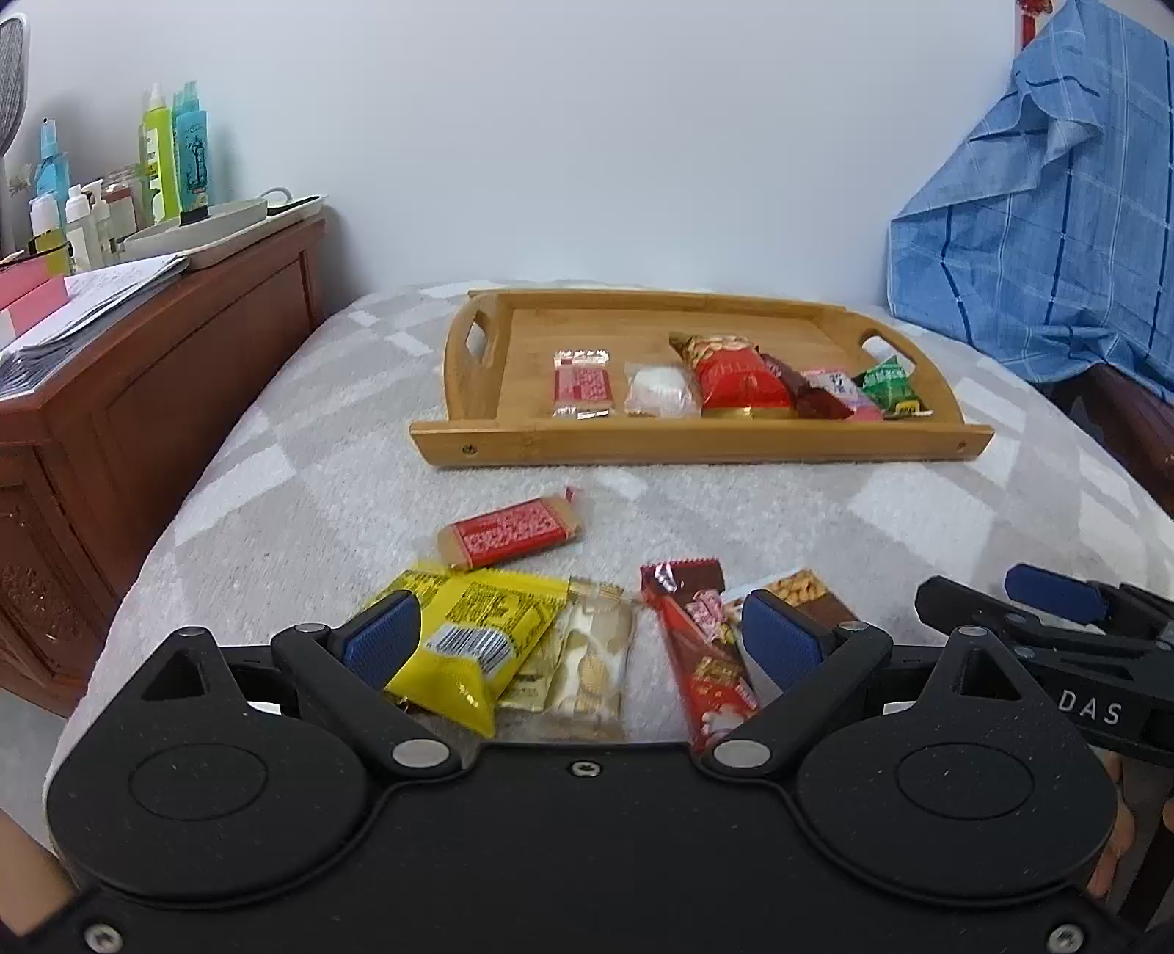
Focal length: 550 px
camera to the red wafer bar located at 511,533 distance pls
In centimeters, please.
The red wafer bar located at 511,533 appears at a camera distance of 24.8 cm.
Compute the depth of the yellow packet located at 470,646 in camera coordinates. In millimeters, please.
The yellow packet located at 470,646 appears at a camera distance of 182 mm.
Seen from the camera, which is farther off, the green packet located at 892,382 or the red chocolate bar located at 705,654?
Depth comparison of the green packet located at 892,382 and the red chocolate bar located at 705,654: the farther is the green packet.
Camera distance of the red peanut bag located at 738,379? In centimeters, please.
The range from the camera to the red peanut bag located at 738,379 is 32.0 cm.
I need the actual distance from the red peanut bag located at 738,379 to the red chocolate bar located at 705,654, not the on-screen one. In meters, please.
distance from the red peanut bag located at 738,379 to the red chocolate bar located at 705,654 is roughly 0.181 m
